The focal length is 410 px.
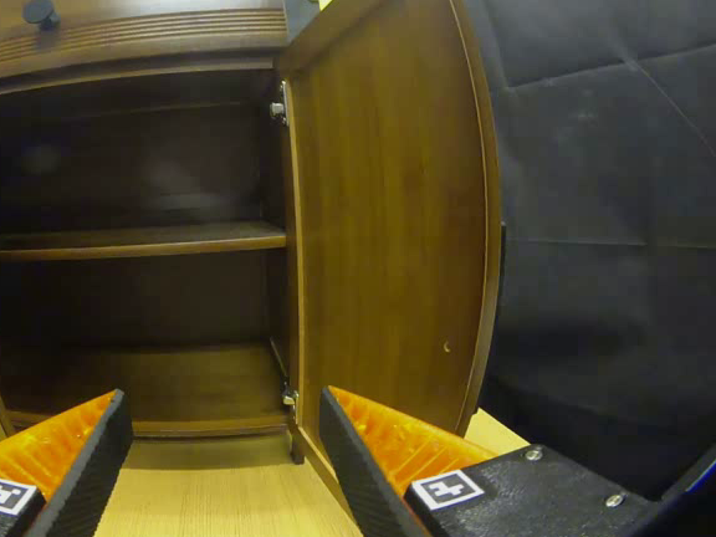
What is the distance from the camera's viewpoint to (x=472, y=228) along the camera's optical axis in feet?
0.655

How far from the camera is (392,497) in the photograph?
0.279 feet

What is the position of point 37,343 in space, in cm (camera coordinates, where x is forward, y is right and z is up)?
(65.1, -66.8, -22.0)

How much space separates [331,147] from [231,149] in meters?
0.457

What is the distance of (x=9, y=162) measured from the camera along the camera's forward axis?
1.742ft

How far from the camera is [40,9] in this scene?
0.245m

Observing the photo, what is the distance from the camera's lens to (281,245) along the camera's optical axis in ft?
1.588

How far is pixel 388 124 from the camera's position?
0.255 meters

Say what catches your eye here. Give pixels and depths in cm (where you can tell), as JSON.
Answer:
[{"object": "bare shelf", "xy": [133, 239]}, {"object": "shoe cabinet", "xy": [121, 44], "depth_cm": 32.6}]

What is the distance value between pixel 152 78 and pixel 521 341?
0.990 meters

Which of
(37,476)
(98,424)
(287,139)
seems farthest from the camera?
(287,139)

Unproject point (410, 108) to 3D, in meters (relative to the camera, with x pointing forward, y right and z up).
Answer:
(0.228, 0.038, 0.107)

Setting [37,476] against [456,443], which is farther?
[456,443]

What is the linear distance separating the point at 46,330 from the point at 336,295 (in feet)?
2.372

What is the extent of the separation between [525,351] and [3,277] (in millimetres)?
1231

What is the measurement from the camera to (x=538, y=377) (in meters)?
0.898

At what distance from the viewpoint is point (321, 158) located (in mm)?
374

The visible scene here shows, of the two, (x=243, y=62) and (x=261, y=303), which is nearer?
(x=243, y=62)
